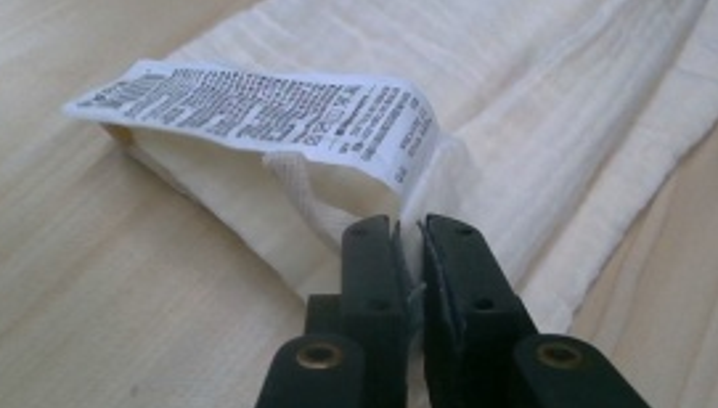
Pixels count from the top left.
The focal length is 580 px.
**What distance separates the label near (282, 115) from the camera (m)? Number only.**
0.116

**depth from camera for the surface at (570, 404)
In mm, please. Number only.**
59

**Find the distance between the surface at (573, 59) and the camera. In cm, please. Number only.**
19.2

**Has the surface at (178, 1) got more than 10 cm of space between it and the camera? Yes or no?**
yes

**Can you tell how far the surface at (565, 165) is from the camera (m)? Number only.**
0.164

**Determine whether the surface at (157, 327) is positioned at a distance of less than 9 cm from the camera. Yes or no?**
no

